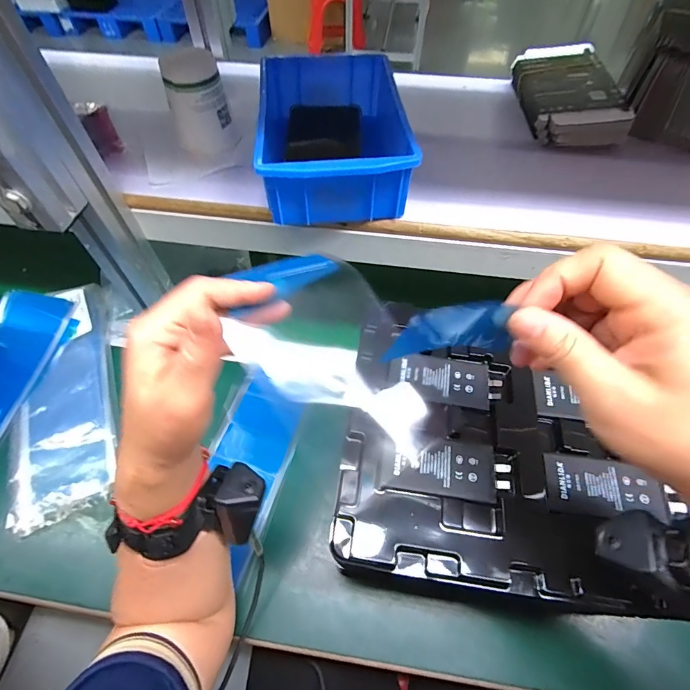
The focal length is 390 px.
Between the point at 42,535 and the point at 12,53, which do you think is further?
the point at 42,535

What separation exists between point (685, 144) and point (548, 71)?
0.167 metres

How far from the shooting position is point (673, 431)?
158 millimetres

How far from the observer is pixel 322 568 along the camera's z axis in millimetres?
408

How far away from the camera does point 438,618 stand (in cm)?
38.2

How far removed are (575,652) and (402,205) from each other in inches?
18.32

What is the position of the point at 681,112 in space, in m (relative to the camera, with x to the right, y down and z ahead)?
(0.349, -0.241, 0.405)

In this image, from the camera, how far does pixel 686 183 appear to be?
41.7 centimetres

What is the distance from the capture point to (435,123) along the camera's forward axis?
47.2cm

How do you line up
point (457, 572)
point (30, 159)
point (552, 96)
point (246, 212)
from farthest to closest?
1. point (552, 96)
2. point (246, 212)
3. point (30, 159)
4. point (457, 572)

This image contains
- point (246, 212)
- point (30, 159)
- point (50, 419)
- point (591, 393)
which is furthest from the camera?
point (50, 419)

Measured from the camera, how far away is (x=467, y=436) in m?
0.309

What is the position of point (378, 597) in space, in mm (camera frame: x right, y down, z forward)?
(34, 255, 395)

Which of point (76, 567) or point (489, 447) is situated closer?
point (489, 447)

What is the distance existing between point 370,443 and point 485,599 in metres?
0.257

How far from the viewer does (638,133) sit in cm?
43.2

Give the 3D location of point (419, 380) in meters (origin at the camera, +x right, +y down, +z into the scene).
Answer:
(0.063, 0.030, 0.331)

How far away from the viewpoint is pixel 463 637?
373mm

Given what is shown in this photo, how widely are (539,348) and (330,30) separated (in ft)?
9.340

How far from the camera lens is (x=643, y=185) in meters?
0.426

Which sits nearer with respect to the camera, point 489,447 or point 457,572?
point 457,572

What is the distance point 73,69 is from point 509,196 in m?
0.610

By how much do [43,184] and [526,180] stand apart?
489 millimetres
